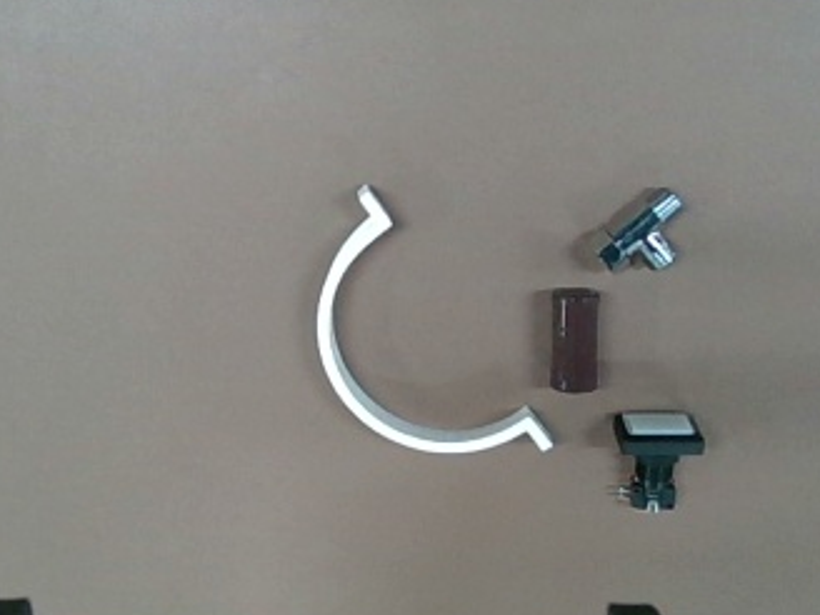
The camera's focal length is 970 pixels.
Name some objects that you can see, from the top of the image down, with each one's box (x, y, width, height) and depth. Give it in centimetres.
1. white curved plastic piece: [318, 185, 234, 270]; 61.2 cm
2. brown cylinder: [550, 288, 50, 104]; 59.4 cm
3. black clamp mount: [612, 410, 93, 102]; 59.7 cm

